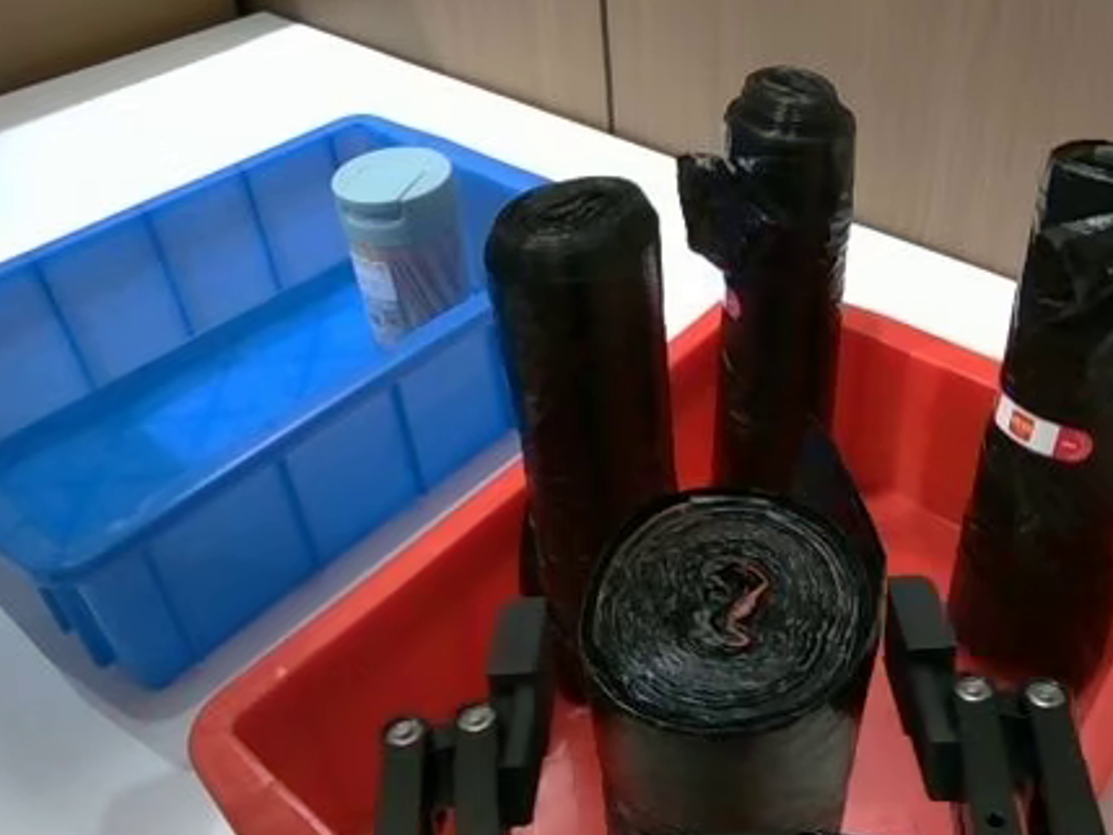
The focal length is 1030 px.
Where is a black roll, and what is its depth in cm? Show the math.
Pixel: (727, 654)
Edge pixels: (586, 673), (873, 646)
Apparent size = sqrt((873 - 586)^2 + (673 - 646)^2) = 288 px
True size: about 4.4 cm
Distance = focal length * true size / apparent size = 1030 * 4.4 / 288 = 15.7 cm
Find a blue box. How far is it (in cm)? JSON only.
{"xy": [107, 434], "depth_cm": 41.1}
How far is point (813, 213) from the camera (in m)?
0.30
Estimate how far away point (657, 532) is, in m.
0.16
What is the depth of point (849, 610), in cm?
15.9
